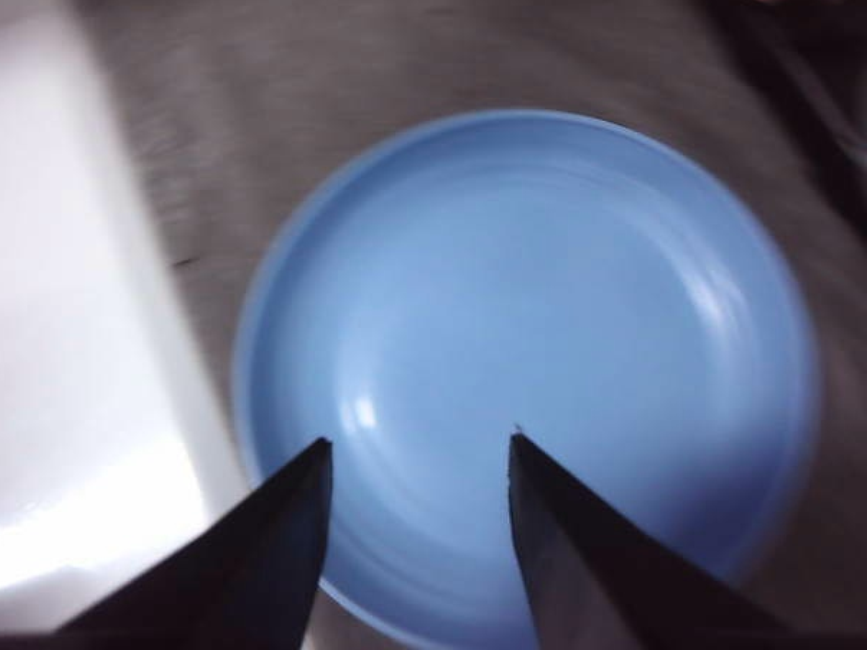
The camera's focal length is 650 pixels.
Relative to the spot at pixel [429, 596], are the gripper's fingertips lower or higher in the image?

Higher

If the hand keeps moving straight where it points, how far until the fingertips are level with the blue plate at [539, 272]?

0.138m

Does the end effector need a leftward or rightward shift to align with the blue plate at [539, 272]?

Right

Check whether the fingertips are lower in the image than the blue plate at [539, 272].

Yes

